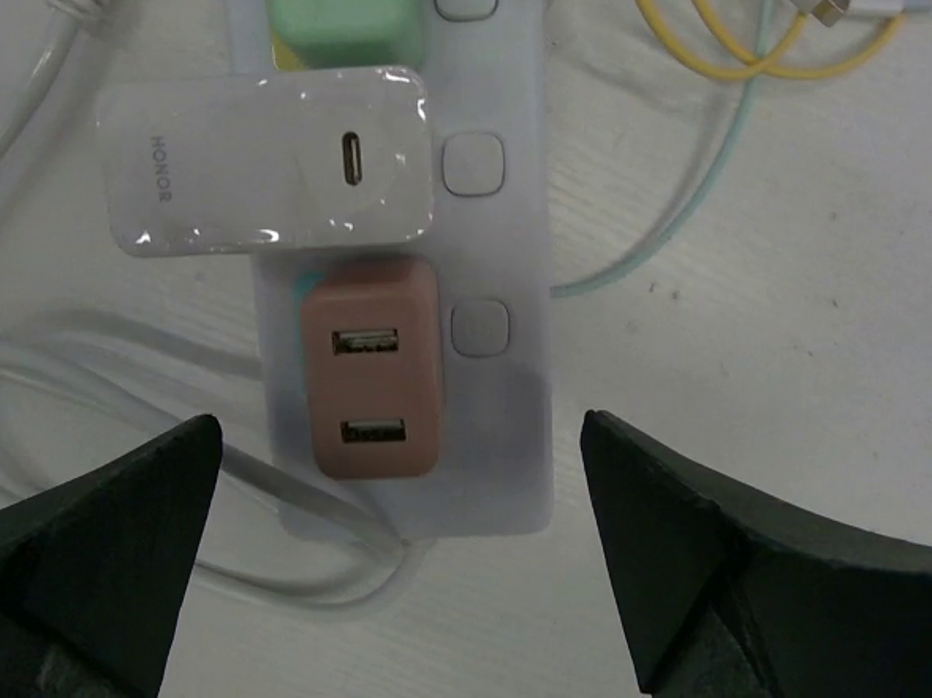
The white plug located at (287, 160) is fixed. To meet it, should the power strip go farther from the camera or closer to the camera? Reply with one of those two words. closer
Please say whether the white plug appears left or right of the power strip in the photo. left
